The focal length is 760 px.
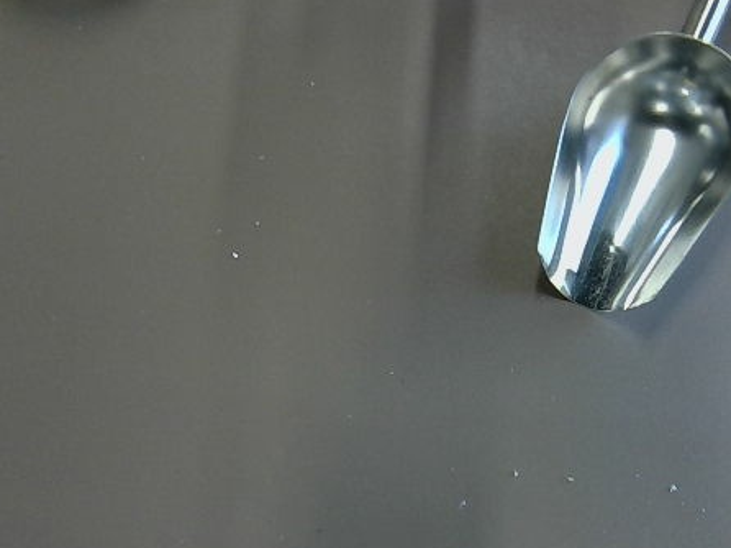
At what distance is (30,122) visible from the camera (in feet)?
1.691

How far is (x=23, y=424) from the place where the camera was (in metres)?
0.457

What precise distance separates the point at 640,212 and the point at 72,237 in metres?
0.339

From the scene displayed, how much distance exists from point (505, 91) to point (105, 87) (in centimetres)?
25.9

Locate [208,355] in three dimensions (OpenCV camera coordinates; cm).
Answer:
(-9.1, 4.7, 44.7)

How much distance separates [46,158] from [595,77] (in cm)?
34.4

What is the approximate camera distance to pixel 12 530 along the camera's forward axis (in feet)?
1.442

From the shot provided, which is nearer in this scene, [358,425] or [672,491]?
[672,491]

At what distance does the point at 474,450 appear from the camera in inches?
15.88

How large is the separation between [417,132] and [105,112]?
204 mm

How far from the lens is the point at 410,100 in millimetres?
469

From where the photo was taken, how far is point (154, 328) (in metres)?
0.458

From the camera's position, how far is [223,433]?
432 mm

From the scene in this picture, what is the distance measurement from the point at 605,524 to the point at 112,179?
0.358 m

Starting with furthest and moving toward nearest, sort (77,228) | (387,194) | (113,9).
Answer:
1. (113,9)
2. (77,228)
3. (387,194)

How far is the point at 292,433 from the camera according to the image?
16.72 inches

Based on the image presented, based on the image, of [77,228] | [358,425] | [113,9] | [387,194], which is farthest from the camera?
[113,9]

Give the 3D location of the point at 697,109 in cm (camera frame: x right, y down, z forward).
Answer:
(17.8, -8.9, 40.0)

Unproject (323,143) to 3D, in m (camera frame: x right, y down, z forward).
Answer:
(-0.025, -0.080, 0.472)

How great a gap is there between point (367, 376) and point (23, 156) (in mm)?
271

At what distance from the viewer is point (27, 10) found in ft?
1.775

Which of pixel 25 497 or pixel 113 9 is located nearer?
pixel 25 497

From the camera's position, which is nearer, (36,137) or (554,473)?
(554,473)
